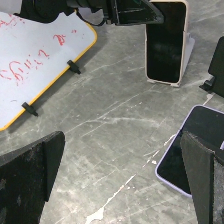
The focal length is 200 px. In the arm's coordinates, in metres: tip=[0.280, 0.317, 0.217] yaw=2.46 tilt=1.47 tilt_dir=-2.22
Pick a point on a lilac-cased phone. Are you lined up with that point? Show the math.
Lilac-cased phone: pixel (208, 125)
Spot straight below the gripper: (165, 194)
Offset right in the image ~ 0.083 m
Offset up in the image ~ 0.104 m
Image right, in the arm's axes = (cos(yaw), sin(yaw)) = (cos(2.46), sin(2.46)) = (-0.777, 0.630)
Image up, in the arm's axes = (-sin(yaw), cos(yaw)) = (-0.630, -0.777)
Move = offset right * image right + offset up * image up = 0.083 * (-0.777, 0.630) + 0.104 * (-0.630, -0.777) = (-0.130, -0.029) m
Target = tip + move = (0.280, 0.317) + (-0.130, -0.029) = (0.150, 0.288) m
Length of the move = sqrt((-0.130)**2 + (-0.029)**2) = 0.133 m
Lined up (within 0.02 m)? 0.133 >= 0.02, so no
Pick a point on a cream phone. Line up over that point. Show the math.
Cream phone: pixel (165, 41)
Spot straight below the gripper: (165, 194)
Offset right in the image ~ 0.036 m
Offset up in the image ~ 0.246 m
Image right, in the arm's axes = (cos(yaw), sin(yaw)) = (cos(2.46), sin(2.46)) = (-0.777, 0.630)
Image up, in the arm's axes = (-sin(yaw), cos(yaw)) = (-0.630, -0.777)
Move = offset right * image right + offset up * image up = 0.036 * (-0.777, 0.630) + 0.246 * (-0.630, -0.777) = (-0.183, -0.168) m
Target = tip + move = (0.280, 0.317) + (-0.183, -0.168) = (0.097, 0.149) m
Length of the move = sqrt((-0.183)**2 + (-0.168)**2) = 0.248 m
Lined up before moving (within 0.02 m)? 0.248 >= 0.02, so no
